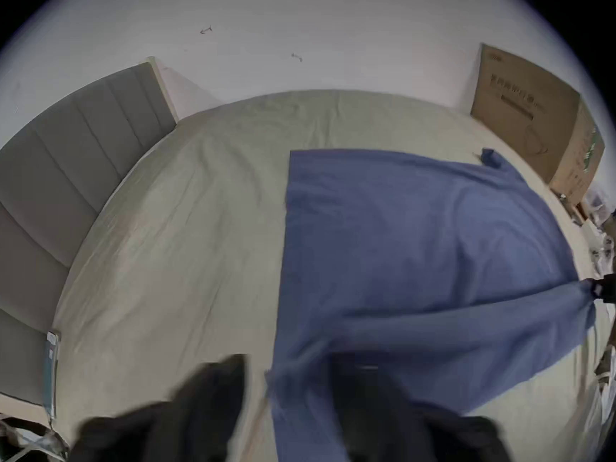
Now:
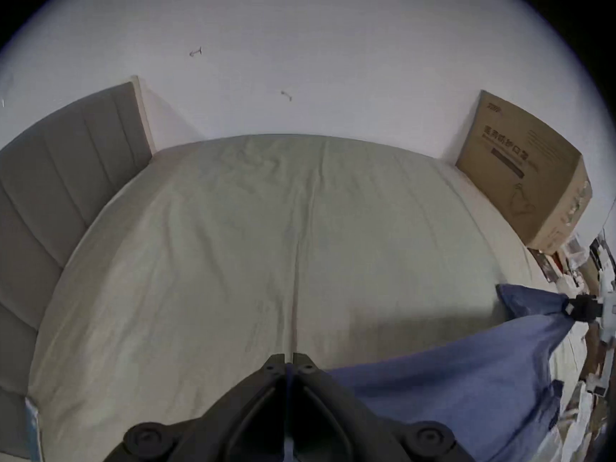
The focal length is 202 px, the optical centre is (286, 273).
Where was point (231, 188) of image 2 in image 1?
[257, 125]
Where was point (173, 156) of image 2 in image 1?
[197, 118]
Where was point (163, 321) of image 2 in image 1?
[200, 211]
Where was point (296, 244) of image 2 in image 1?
[321, 149]
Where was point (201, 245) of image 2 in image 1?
[234, 159]
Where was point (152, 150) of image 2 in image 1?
[176, 119]
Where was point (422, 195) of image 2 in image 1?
[434, 126]
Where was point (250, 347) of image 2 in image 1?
[285, 213]
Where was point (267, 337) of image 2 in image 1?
[301, 205]
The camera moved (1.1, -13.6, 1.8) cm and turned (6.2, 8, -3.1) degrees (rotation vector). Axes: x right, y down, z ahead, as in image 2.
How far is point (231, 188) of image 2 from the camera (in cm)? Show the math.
Match in image 1: (257, 125)
Lens distortion: too large to triangulate
Depth by eye ≈ 42.7 cm
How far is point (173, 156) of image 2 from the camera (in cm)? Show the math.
Match in image 1: (197, 118)
Lens distortion: too large to triangulate
Depth by eye ≈ 59.2 cm
